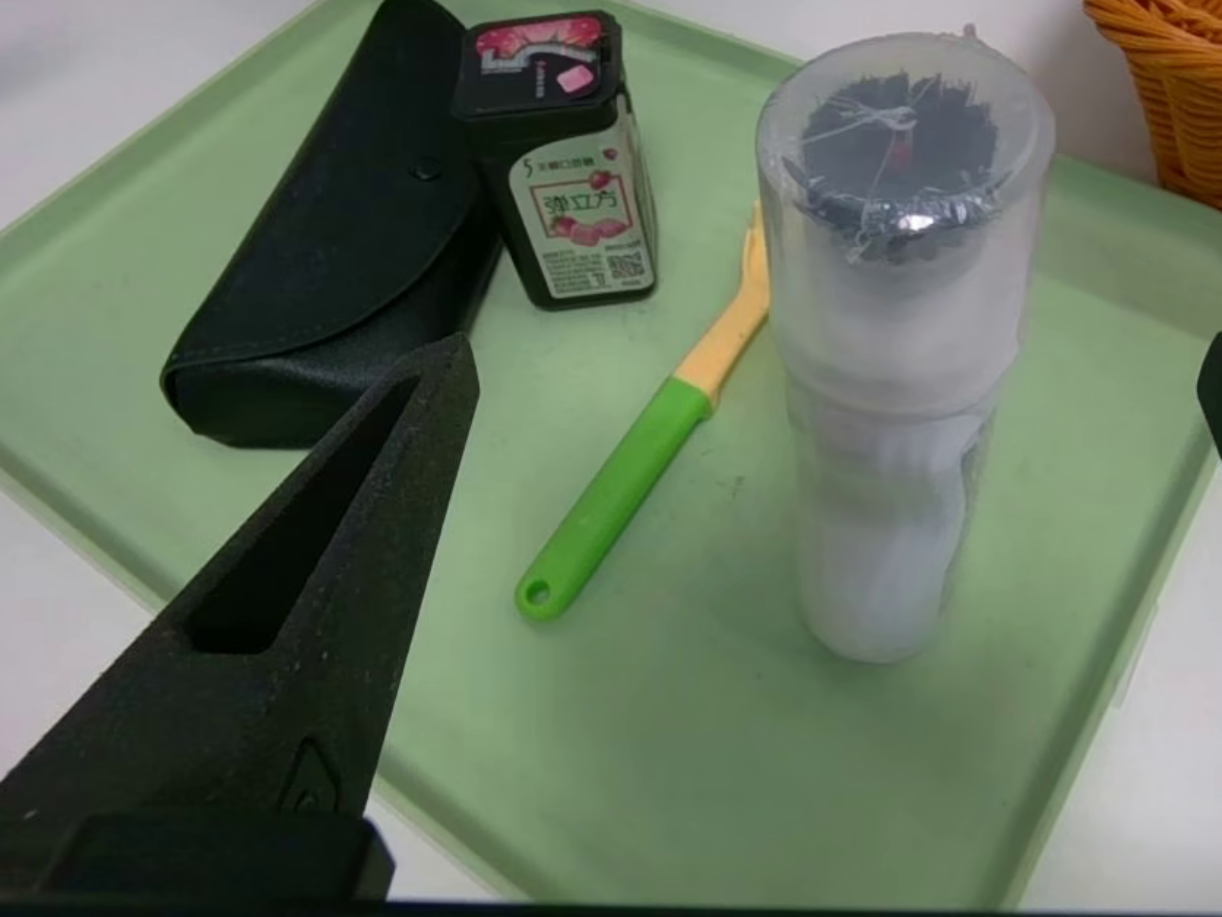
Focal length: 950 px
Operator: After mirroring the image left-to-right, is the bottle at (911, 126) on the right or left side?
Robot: left
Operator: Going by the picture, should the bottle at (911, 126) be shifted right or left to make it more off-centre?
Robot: right
